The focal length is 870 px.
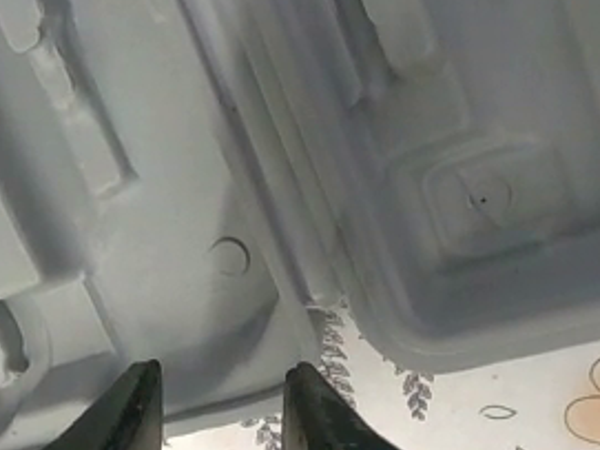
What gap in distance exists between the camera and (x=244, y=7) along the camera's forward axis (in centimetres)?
15.3

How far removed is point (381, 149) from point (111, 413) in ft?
0.248

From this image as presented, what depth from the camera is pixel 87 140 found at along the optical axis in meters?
0.179

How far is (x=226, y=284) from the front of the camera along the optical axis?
0.183 m

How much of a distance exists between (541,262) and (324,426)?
68 millimetres

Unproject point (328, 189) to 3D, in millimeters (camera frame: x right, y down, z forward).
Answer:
(5, -7, 168)

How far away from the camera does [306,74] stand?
6.31 inches

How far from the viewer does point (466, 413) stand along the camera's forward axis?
183 millimetres

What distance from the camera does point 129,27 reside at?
0.172m

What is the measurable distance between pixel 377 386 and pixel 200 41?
0.082m

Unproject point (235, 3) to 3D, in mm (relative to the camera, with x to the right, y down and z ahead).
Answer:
(-11, -38, 153)

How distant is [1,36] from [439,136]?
92 millimetres

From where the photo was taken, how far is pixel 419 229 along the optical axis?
0.167 metres

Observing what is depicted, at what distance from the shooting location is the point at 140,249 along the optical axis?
0.611ft

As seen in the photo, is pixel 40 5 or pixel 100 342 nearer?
pixel 40 5

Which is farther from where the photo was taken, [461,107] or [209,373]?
[209,373]

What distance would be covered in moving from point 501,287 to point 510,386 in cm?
2.9

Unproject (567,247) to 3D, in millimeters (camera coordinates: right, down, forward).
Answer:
(48, 4, 160)

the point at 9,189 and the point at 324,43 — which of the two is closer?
the point at 324,43

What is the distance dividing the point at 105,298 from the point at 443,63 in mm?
89

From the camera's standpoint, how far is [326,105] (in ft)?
0.535
